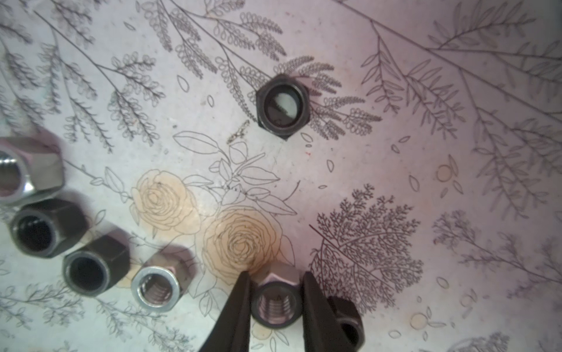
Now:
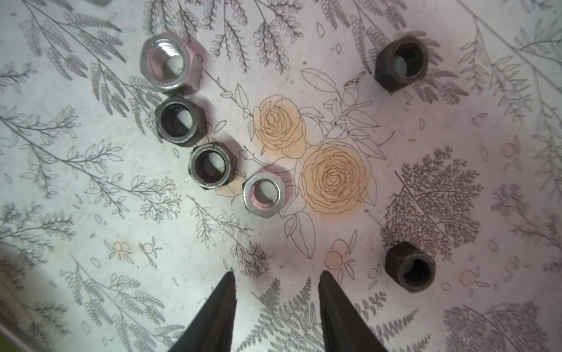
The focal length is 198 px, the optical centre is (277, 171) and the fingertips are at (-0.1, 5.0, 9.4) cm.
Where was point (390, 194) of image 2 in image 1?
[310, 250]
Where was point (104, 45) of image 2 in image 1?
out of view
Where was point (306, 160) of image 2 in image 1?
[205, 233]
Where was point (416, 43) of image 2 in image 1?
[288, 84]
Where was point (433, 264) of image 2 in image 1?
[360, 326]
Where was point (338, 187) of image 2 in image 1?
[248, 254]
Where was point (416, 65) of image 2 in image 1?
[300, 104]
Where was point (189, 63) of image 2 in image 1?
[29, 166]
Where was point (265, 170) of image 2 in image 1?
[159, 255]
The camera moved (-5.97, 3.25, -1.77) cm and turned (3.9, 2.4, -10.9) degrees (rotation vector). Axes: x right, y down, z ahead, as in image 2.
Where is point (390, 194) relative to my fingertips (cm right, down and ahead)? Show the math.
Same point in image 1: (310, 250)
Lens distortion: small
With the camera's turn undone = (310, 250) rotated by (-3.9, -2.4, 10.9) degrees = (285, 270)
Parallax in x = 285 - 390 = -105 px
Pixels from centre = 285 - 277 = 8 px
Depth = (focal length × move right - pixels from centre × move ahead) / parallax = (198 × (-5.97) - 8 × (-1.77)) / (-105) = (-1182.06 - (-14.16)) / (-105) = -1167.9 / (-105) = 11.1 cm
Right of the camera = (x - centre x) × depth / focal length = (390 - 277) × 11.1 / 198 = 6.3 cm
Down from the camera = (y - centre y) × depth / focal length = (194 - 171) × 11.1 / 198 = 1.3 cm
Offset = (right, down, depth) - fingertips = (6.3, 1.3, 11.1) - (-0.1, 5.0, 9.4) = (6.4, -3.7, 1.7) cm
Would closing now pinch that exact spot? no
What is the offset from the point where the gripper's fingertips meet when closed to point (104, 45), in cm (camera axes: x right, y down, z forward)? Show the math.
Same point in image 1: out of view, so can't triangulate
Depth ≈ 10.2 cm
Right of the camera ≈ -8.9 cm
Down from the camera ≈ -6.1 cm
Offset = (right, down, depth) - fingertips = (-8.9, -6.1, 10.2) - (-0.1, 5.0, 9.4) = (-8.8, -11.1, 0.8) cm
Would closing now pinch that exact spot? no
